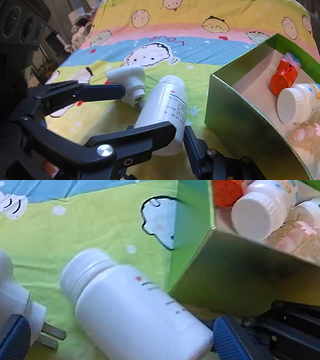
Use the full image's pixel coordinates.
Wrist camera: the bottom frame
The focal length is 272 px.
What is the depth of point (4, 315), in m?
0.115
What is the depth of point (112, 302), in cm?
12.6
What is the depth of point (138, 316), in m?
0.120
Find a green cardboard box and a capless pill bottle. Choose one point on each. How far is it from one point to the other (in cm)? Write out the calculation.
Green cardboard box: pixel (213, 244), depth ≈ 13.7 cm
Capless pill bottle: pixel (140, 317), depth ≈ 11.9 cm
Gap in the image plane ≈ 5.1 cm
Depth gap = 13.7 - 11.9 = 1.8 cm
Straight-line distance = √(gap in the image plane² + depth gap²) = √(5.1² + 1.8²) = 5.4 cm
